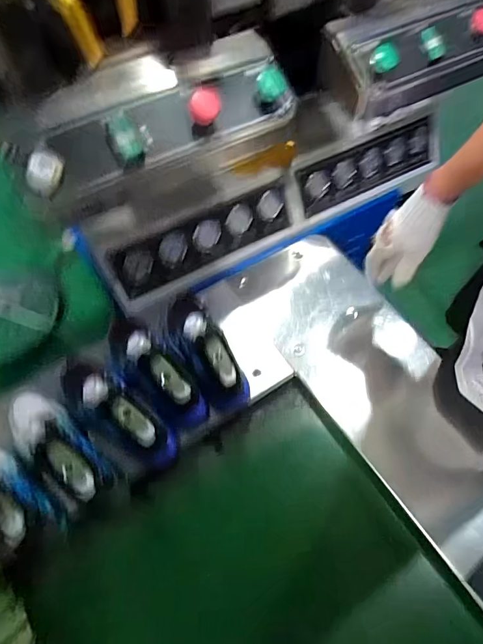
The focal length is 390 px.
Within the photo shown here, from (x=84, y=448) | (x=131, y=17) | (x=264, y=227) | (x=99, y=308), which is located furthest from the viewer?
(x=99, y=308)

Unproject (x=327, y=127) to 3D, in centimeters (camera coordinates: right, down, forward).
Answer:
(22.0, -44.9, 102.6)

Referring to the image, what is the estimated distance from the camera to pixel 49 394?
2.076 feet

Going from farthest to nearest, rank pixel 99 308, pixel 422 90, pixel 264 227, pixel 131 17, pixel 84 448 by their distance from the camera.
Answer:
pixel 99 308, pixel 264 227, pixel 422 90, pixel 131 17, pixel 84 448

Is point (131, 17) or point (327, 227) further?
point (327, 227)

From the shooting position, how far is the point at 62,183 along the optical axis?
1.864ft

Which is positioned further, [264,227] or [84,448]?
[264,227]

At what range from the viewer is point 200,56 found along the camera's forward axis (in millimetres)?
672

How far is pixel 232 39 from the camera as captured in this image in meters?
0.68

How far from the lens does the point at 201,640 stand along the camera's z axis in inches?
21.87

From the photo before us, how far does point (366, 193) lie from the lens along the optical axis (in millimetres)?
1035

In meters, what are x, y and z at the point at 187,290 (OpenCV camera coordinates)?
(-0.111, -0.052, 0.896)

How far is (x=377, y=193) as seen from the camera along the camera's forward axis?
105.1 cm

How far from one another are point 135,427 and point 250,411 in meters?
0.20

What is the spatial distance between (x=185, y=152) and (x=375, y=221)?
0.66 meters

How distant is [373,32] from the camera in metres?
0.76

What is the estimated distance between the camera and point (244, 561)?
0.64 m

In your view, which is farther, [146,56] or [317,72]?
[317,72]

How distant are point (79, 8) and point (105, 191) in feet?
0.76

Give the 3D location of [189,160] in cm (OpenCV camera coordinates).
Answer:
(-6.9, -22.3, 63.0)

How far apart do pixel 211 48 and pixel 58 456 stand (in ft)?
2.09

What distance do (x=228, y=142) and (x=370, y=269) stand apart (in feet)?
0.96

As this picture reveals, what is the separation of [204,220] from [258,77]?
0.29m
